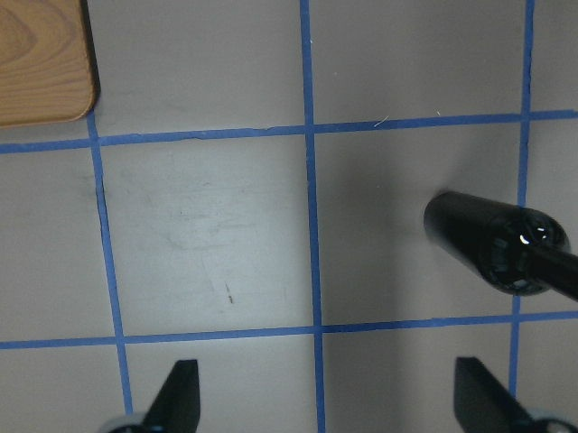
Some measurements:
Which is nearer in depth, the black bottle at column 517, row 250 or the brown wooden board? The black bottle.
